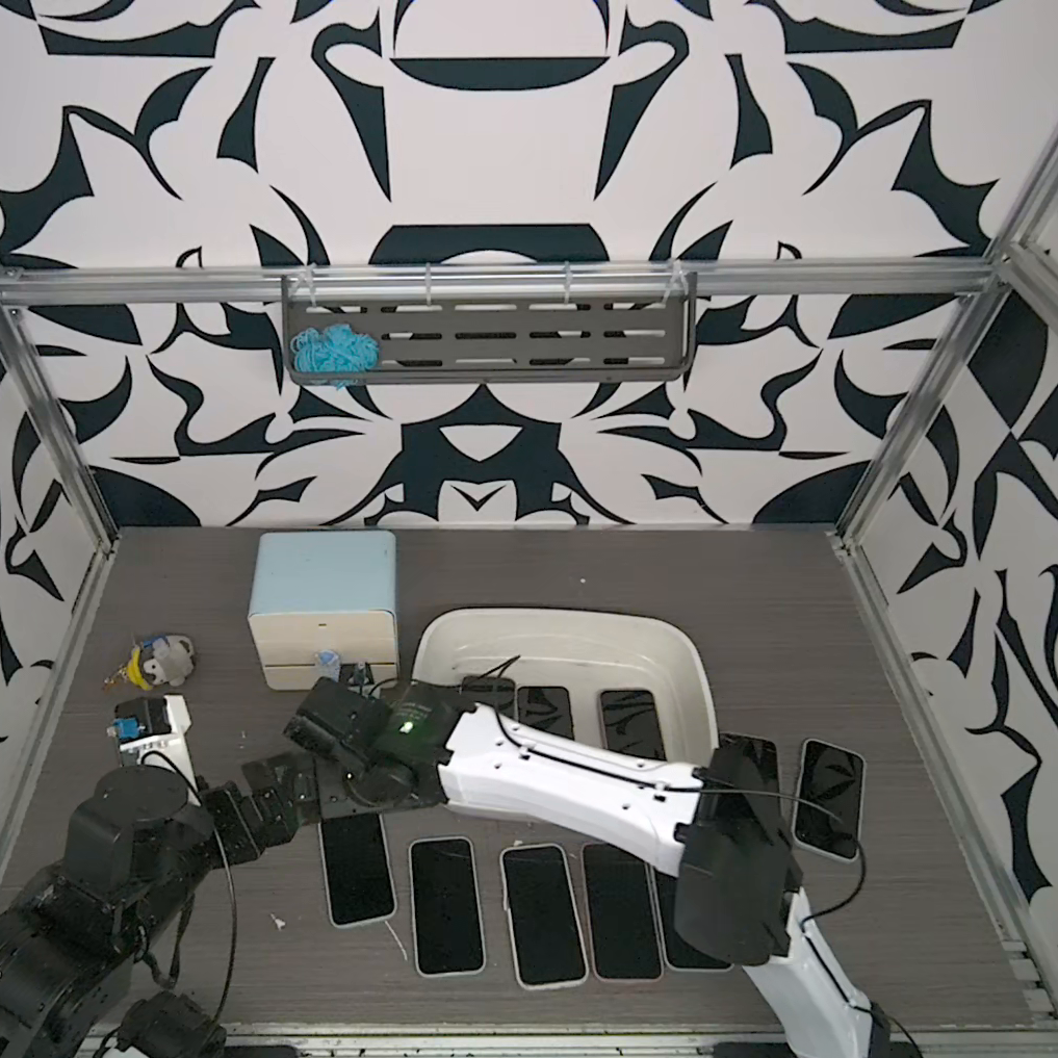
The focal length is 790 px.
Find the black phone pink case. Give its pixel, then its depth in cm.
(443, 870), 88.5 cm
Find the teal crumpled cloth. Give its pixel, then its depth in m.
(337, 352), 0.922 m
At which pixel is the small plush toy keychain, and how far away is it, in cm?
(163, 662), 101.4 cm
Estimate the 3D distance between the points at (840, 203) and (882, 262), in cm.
10.4
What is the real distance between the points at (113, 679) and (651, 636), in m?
0.704
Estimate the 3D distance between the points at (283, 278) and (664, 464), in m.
0.607
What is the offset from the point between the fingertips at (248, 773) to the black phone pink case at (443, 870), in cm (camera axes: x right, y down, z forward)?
17.5, 14.7, 18.6
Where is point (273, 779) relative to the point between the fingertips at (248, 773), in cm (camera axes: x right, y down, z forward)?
4.2, -1.4, -9.3
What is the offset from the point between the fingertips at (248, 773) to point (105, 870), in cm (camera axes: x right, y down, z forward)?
-2.8, 0.9, -23.2
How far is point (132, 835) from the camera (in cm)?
47.1
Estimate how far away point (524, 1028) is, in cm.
80.3
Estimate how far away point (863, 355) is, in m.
1.033
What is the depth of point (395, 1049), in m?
0.786
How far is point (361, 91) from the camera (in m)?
0.797
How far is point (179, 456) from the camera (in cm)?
115.9
